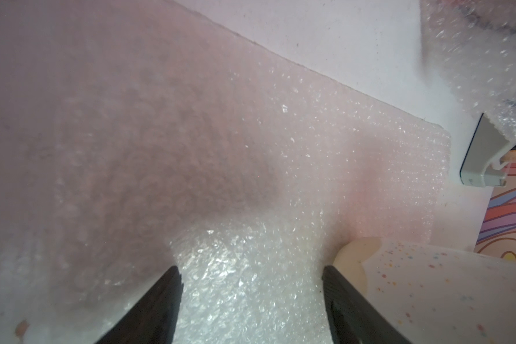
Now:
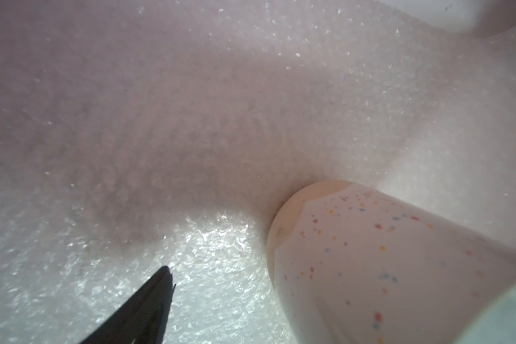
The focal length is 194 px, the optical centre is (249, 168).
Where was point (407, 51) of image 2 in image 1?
[400, 147]
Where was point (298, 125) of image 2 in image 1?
[332, 203]
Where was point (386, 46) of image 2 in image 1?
[389, 144]
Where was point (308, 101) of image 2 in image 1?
[341, 185]
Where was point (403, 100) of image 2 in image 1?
[394, 181]
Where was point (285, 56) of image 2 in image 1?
[332, 153]
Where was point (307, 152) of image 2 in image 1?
[335, 223]
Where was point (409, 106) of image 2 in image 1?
[397, 185]
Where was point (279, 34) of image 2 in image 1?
[331, 138]
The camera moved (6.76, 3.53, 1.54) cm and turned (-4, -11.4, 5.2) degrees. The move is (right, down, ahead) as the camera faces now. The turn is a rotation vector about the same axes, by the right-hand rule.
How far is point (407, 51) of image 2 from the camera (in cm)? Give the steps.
Match in image 1: (400, 147)
Lens distortion: small, but non-square pixels can throw off triangulation
Estimated depth: about 14.7 cm
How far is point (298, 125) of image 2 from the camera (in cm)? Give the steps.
Match in image 1: (332, 203)
Lens distortion: small
Corrected for the turn = (332, 203) rotated by (4, 11.4, -5.2) degrees = (384, 182)
Shift in x = 384 - 298 = 86 px
Pixels from centre = 384 - 249 = 135 px
Depth = (focal length * move right - pixels from centre * move ahead) / shift = (194 * 6.76 - 135 * 1.54) / 86 = (1311.44 - 207.9) / 86 = 1103.54 / 86 = 12.8 cm
